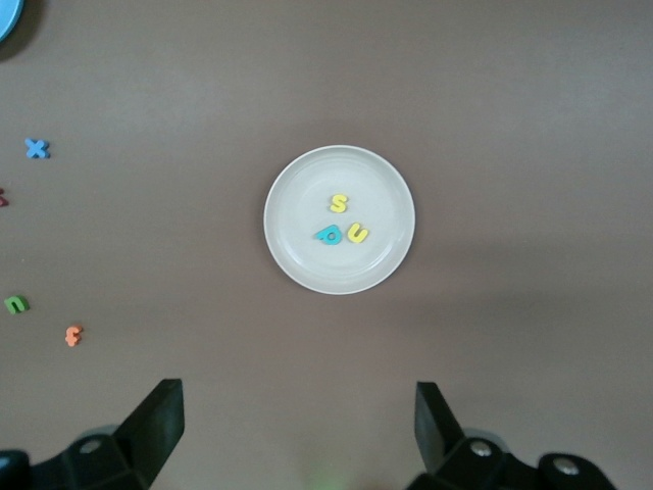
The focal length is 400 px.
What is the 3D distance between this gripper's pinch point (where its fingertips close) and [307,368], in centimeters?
44.5

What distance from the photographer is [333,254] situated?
1.806 feet

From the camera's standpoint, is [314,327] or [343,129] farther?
[314,327]

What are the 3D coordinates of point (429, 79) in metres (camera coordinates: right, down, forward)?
(0.128, -0.214, 0.502)

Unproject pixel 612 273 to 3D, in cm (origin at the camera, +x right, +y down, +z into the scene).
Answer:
(40.1, 3.7, 55.3)

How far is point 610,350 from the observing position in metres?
0.58

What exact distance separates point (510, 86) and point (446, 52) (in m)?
0.09

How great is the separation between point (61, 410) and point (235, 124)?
0.52 m

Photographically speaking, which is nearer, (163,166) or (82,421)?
(163,166)

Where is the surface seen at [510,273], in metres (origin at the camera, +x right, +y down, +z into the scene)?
(0.256, 0.037, 0.554)

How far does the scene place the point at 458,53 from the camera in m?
0.49

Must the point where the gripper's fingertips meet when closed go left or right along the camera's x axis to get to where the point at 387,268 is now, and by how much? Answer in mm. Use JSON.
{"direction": "right", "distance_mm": 90}

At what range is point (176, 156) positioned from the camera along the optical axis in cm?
52.6

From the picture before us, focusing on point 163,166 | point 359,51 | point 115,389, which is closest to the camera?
point 359,51

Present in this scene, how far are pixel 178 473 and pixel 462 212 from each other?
0.60m

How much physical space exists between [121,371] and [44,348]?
119 mm

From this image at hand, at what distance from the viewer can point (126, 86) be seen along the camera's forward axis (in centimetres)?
50.7

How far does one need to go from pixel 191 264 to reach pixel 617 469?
73.0 centimetres

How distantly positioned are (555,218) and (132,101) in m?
0.59

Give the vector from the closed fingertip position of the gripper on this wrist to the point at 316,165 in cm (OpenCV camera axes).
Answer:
(-0.5, -16.6, 35.5)

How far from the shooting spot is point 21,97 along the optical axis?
0.51 meters

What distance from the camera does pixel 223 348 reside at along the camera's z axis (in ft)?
1.92

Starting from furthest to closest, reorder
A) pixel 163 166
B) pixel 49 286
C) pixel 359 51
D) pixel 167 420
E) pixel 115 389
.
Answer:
1. pixel 115 389
2. pixel 49 286
3. pixel 163 166
4. pixel 359 51
5. pixel 167 420

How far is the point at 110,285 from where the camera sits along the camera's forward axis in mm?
565

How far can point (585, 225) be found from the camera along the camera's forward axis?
1.768ft

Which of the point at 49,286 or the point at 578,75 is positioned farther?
the point at 49,286

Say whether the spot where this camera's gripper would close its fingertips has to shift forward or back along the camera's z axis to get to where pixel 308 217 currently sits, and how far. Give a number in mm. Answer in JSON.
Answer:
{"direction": "forward", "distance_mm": 375}
